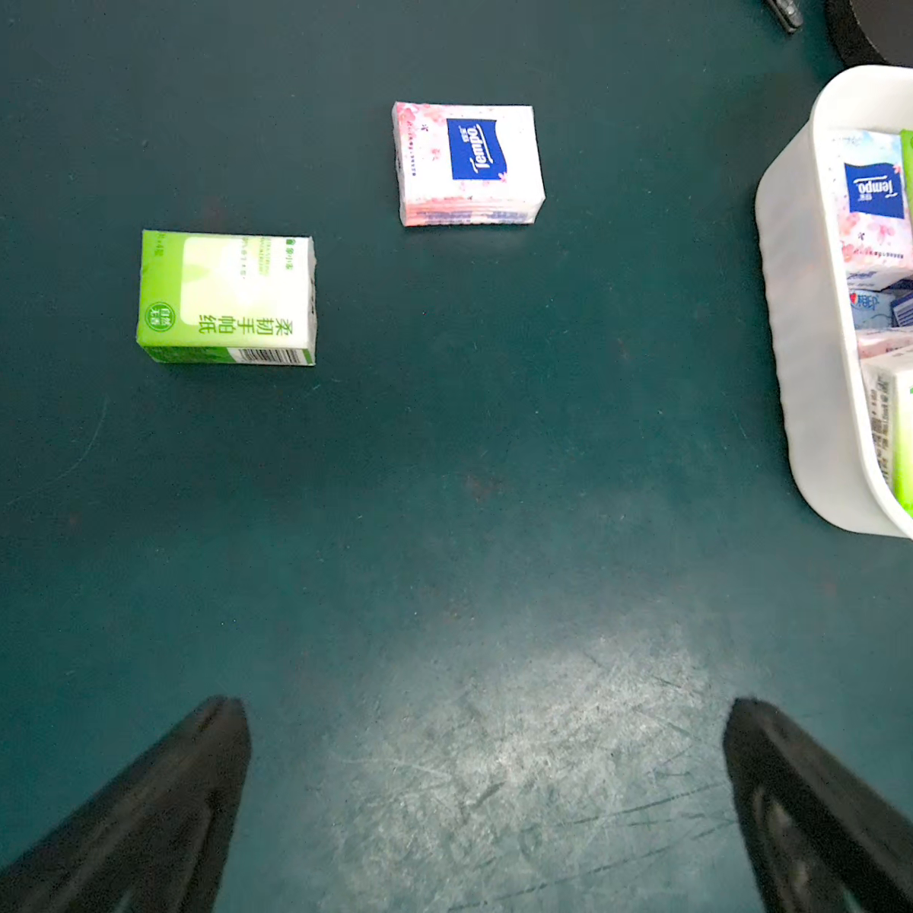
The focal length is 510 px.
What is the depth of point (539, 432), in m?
0.273
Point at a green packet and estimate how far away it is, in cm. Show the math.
Pixel: (224, 287)
Opposite edges: (140, 295), (314, 303)
Size in pixels = √((314 - 140)² + (303 - 295)²) = 174 px
Real size ≈ 7.3 cm
Distance from the camera = focal length · real size / size in pixels = 510 · 7.3 / 174 = 21.4 cm
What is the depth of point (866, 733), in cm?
27.9
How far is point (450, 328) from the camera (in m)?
0.273
